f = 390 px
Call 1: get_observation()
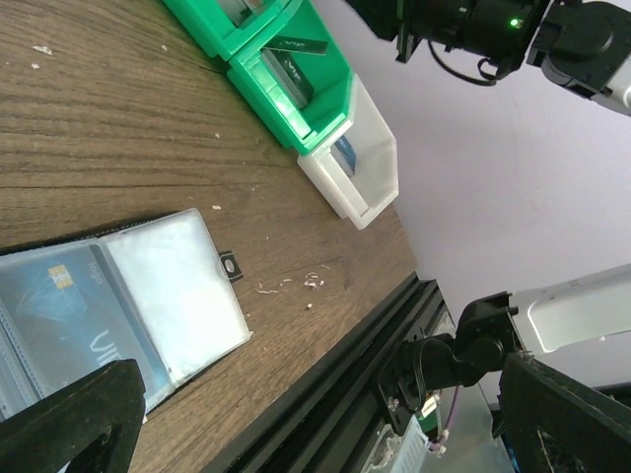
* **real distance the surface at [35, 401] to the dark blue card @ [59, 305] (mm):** 42
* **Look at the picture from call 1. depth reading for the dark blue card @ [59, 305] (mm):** 178
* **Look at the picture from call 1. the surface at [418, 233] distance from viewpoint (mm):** 769
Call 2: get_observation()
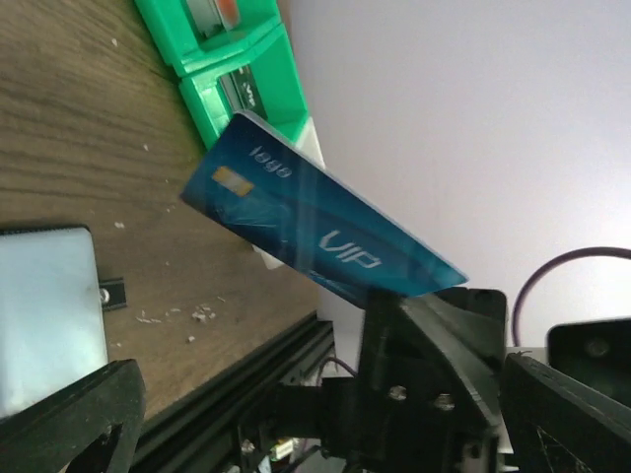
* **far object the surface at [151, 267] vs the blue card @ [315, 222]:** surface at [151, 267]
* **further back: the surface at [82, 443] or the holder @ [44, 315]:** holder @ [44, 315]
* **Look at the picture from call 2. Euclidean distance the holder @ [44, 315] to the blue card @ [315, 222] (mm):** 194
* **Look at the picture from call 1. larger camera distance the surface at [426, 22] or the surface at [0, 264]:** surface at [426, 22]
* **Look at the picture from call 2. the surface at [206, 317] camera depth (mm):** 395
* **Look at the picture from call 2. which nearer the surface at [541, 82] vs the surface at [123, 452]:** surface at [123, 452]
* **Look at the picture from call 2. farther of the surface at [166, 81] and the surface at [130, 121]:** surface at [166, 81]
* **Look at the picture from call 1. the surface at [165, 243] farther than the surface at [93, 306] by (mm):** 43
